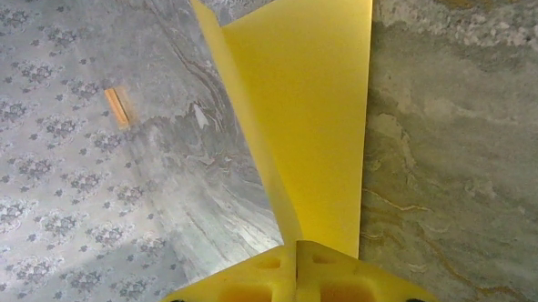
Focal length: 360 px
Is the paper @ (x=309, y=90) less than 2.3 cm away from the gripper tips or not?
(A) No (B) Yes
A
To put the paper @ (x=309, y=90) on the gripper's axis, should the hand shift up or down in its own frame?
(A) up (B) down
A
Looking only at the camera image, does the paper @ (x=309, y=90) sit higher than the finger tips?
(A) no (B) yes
B
